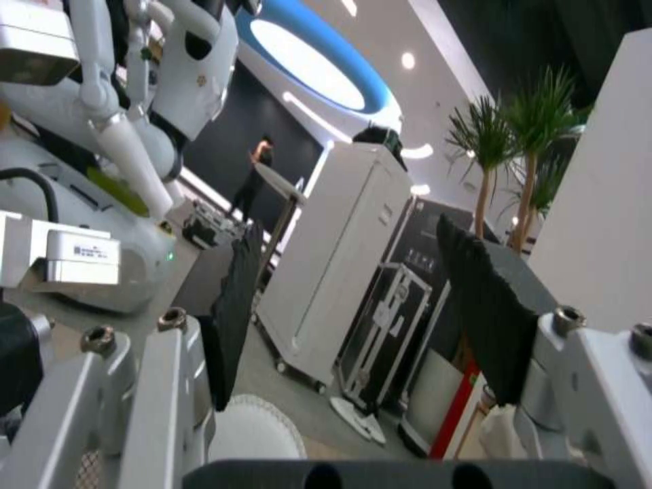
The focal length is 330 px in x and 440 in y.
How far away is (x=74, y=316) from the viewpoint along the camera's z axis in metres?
0.915

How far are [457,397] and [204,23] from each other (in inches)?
73.57

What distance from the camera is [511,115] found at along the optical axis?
6.836 feet

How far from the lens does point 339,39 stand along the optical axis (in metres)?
4.998

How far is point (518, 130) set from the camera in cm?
207.0

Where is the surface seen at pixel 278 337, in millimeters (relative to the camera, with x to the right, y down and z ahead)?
(-259, 363, 1753)

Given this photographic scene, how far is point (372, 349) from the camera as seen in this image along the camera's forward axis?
6.627 feet

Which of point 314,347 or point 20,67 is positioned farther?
point 314,347

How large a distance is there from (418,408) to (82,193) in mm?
1900

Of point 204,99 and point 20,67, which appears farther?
point 204,99

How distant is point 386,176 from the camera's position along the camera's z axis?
1.761m

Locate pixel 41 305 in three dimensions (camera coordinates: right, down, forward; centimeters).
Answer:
(-75.2, 11.7, 86.6)

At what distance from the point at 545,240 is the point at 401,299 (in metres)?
0.803

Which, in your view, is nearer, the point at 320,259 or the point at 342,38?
the point at 320,259

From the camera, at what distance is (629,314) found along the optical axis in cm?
133.2

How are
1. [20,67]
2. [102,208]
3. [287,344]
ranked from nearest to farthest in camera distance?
[20,67] < [102,208] < [287,344]

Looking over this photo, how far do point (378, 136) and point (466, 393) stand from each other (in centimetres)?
119.1

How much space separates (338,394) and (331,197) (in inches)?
33.61

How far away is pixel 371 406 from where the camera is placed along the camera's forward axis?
6.477 ft

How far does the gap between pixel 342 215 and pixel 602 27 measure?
403.4 cm

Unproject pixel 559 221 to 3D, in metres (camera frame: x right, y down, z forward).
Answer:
(1.184, -0.095, 1.680)

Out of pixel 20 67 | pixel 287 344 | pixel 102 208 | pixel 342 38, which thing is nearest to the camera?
pixel 20 67

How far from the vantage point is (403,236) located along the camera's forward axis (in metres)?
2.948
